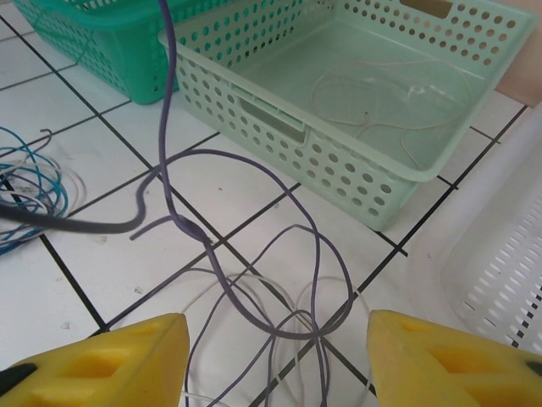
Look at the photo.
Which way — right or left — should the gripper move to line up with the light green basket at pixel (x=252, y=58)? left
Which direction should the gripper move sideways to line up with the white basket at pixel (x=475, y=259)? right
In the photo, is the light green basket at pixel (x=252, y=58) right or left of the teal basket at pixel (x=110, y=36)? right
Compared with the light green basket at pixel (x=252, y=58), is the white basket at pixel (x=475, y=259) farther from the camera or closer to it? closer
To reach where the light green basket at pixel (x=252, y=58) sits, must the teal basket at pixel (x=110, y=36) move closer to the camera or farther from the camera? farther
